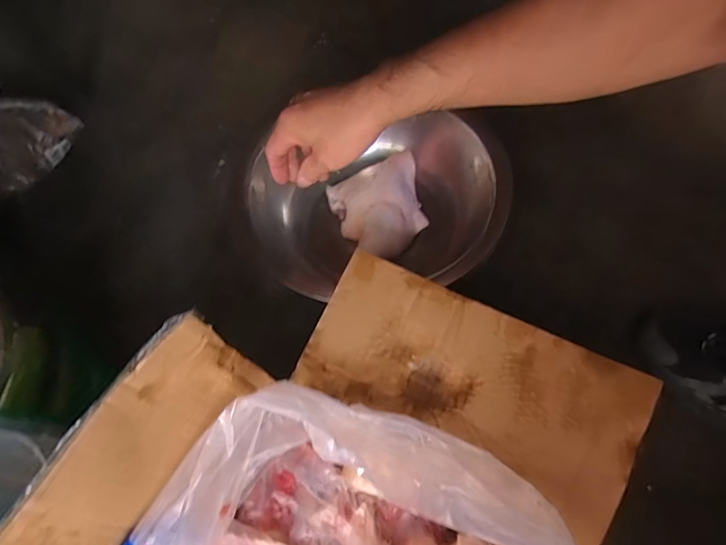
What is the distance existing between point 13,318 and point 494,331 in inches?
17.91

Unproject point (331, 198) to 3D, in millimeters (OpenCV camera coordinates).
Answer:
(-42, -104, 661)

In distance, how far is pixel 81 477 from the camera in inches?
12.48

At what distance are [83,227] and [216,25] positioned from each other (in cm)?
46.8

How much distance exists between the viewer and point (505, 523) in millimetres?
322

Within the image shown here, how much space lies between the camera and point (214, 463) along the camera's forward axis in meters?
0.365

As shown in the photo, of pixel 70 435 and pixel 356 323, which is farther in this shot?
pixel 356 323

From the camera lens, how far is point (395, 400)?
17.09 inches

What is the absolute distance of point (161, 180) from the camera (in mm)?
772

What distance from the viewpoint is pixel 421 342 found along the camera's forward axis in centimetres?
44.6

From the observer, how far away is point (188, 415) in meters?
0.384

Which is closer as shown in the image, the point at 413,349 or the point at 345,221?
the point at 413,349

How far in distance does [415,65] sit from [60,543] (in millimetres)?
416

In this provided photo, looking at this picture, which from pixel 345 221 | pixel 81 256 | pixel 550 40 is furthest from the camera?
pixel 81 256

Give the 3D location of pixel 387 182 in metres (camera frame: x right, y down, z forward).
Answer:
(0.034, -0.122, 0.634)

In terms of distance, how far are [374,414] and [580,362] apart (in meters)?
0.189

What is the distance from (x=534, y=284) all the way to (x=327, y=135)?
36.7 centimetres

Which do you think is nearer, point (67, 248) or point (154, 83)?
point (67, 248)

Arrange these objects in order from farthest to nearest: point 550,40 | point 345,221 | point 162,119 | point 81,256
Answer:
point 162,119 > point 81,256 > point 345,221 > point 550,40

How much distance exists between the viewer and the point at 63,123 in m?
0.770

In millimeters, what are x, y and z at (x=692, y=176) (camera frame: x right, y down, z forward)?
(486, -141, 670)

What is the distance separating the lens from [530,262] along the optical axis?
65.0cm
